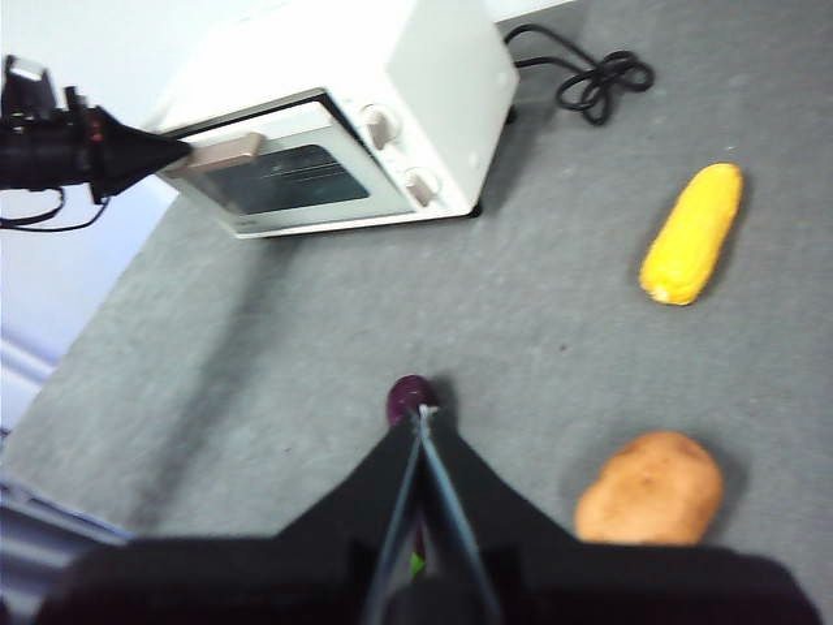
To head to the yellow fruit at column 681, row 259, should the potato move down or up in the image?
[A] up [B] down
[A]

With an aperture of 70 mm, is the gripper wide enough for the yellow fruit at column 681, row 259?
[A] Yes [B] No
[A]

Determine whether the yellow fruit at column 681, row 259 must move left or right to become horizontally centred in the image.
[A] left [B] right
[A]

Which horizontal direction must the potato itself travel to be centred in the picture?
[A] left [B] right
[A]

